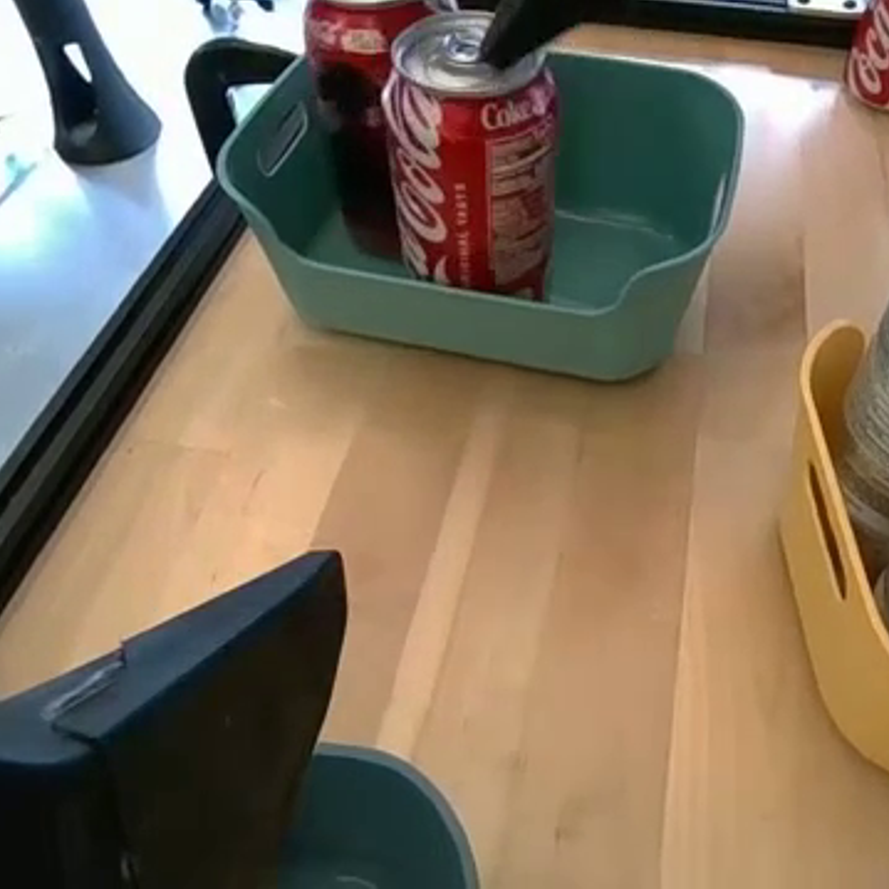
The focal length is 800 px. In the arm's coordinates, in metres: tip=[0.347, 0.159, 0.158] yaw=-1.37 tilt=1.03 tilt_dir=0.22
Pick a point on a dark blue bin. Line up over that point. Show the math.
Dark blue bin: pixel (372, 815)
Spot straight below the gripper: (570, 867)
Error right in the image ≈ -0.051 m
Error up in the image ≈ 0.002 m
Image right, in the arm's axes = (cos(yaw), sin(yaw)) = (cos(-1.37), sin(-1.37)) = (0.199, -0.980)
Image up, in the arm's axes = (-sin(yaw), cos(yaw)) = (0.980, 0.199)
Move = error right × image right + error up × image up = -0.051 × (0.199, -0.980) + 0.002 × (0.980, 0.199) = (-0.008, 0.050) m
New position = tip + move = (0.347, 0.159) + (-0.008, 0.050) = (0.339, 0.209) m
Distance to move = √((-0.008)² + 0.050²) = 0.051 m
Lined up to begin with (within 0.02 m)? 0.051 ≥ 0.02, so no
